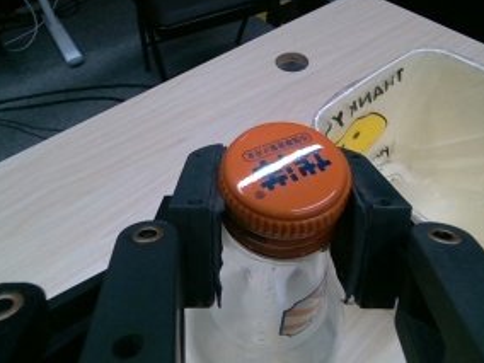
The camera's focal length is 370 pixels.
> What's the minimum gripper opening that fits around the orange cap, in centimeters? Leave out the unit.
2.9
